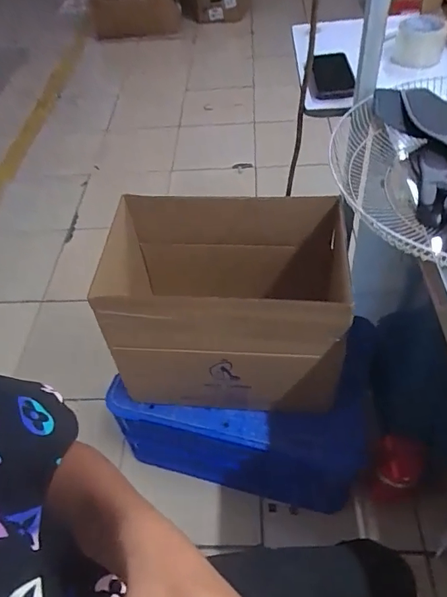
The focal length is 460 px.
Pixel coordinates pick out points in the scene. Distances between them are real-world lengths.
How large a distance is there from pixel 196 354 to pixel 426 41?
28.58 inches

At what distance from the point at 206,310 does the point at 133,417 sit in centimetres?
43.1

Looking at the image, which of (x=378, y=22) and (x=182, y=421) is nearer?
(x=378, y=22)

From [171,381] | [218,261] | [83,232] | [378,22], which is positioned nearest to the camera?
[378,22]

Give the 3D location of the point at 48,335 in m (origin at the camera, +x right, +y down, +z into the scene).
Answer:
(-0.694, 0.145, 1.813)

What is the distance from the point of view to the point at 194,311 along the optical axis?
0.764 m

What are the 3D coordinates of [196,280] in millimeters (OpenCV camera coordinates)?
(-67, -43, 1117)

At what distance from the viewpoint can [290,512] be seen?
1143mm

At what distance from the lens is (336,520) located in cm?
111.1

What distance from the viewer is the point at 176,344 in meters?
0.846

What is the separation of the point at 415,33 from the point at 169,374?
0.801 m

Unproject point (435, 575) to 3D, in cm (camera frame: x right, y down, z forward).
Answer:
(48.4, 63.1, 104.3)

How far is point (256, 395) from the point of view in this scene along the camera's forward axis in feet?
3.151

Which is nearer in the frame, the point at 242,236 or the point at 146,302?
the point at 146,302

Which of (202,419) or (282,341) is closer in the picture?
(282,341)

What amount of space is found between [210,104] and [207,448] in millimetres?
2194

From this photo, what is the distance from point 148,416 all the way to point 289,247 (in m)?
0.497

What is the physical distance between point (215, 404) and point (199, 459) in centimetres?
18.5

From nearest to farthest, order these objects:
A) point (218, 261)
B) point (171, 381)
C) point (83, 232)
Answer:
point (171, 381), point (218, 261), point (83, 232)

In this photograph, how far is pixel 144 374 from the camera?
95.5cm

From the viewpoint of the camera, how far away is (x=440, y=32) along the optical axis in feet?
2.849

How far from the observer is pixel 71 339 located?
1.820 m

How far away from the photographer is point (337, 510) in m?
1.115
